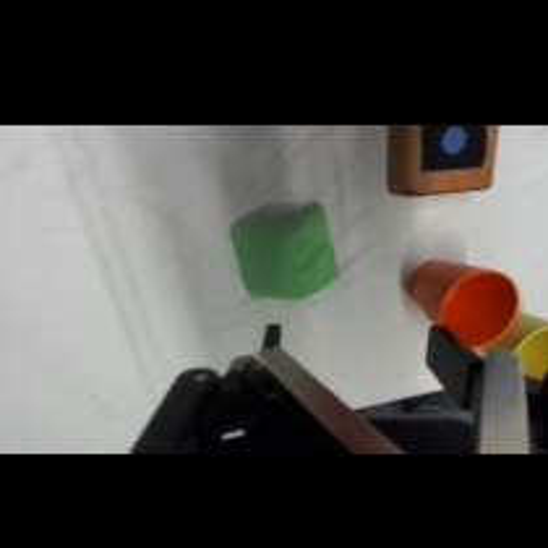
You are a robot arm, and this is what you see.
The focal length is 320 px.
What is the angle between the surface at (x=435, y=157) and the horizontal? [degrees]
1
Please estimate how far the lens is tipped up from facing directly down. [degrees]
16
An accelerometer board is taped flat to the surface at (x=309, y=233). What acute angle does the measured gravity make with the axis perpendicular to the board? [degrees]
36
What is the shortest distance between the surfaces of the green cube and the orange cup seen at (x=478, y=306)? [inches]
3.5
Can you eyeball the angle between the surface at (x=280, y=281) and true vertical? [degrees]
62
